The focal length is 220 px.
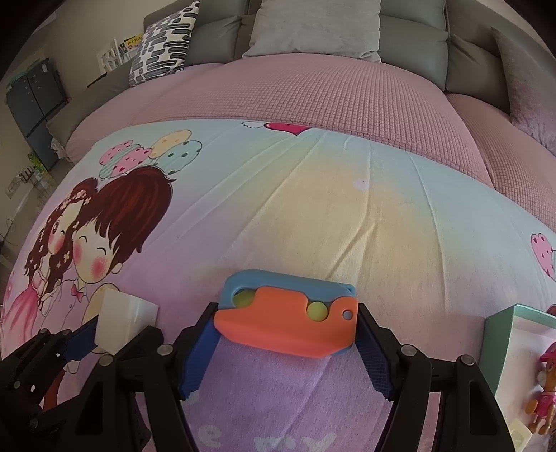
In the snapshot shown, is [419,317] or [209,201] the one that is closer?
[419,317]

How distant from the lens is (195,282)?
133mm

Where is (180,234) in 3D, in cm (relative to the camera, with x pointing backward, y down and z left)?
(-15.6, 0.5, 7.4)

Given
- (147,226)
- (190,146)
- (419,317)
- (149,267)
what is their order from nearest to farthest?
1. (419,317)
2. (149,267)
3. (147,226)
4. (190,146)

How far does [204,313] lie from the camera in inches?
3.88

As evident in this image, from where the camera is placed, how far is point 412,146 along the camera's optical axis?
21.9cm

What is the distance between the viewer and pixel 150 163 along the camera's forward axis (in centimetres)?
22.2

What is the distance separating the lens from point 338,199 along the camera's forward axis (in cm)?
15.8

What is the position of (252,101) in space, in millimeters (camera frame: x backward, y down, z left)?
(-302, -194, 40)

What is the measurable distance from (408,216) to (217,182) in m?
0.156

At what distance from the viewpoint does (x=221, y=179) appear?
0.185 metres

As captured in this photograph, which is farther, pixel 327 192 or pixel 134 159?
pixel 134 159

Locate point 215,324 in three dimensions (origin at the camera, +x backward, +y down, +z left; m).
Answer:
(-0.097, 0.047, 0.031)

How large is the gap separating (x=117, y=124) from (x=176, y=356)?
702mm

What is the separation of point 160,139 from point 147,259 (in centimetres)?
19.2

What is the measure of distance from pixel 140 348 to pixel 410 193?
21.8cm

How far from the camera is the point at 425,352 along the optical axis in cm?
9.0

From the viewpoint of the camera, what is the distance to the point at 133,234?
163 millimetres

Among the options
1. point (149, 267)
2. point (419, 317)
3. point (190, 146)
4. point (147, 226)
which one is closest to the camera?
point (419, 317)

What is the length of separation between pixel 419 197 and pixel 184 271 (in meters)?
0.188

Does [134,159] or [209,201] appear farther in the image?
[134,159]

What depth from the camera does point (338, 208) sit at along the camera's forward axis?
153 mm

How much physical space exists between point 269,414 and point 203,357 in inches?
1.99
